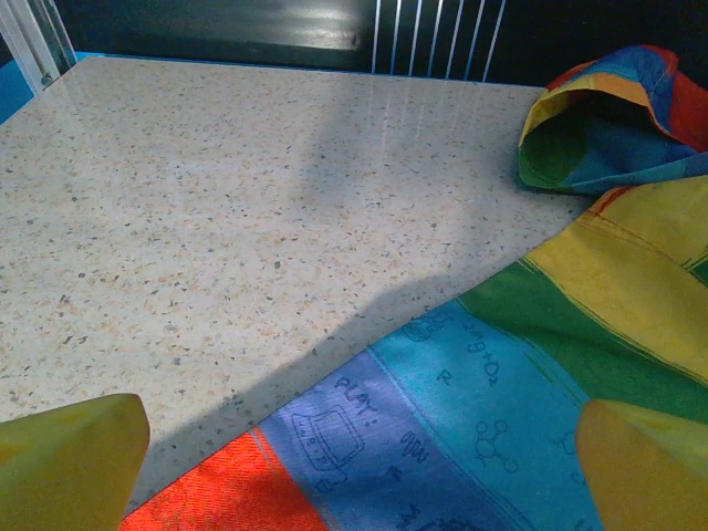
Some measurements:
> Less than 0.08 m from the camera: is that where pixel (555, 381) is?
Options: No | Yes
No
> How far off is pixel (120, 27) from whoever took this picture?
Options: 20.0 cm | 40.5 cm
40.5 cm
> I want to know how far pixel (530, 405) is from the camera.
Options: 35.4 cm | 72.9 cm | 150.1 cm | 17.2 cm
17.2 cm
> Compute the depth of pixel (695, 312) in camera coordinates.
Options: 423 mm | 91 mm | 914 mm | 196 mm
196 mm
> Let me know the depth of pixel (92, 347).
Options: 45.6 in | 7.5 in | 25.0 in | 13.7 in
7.5 in
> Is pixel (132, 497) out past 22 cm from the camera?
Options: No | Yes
No
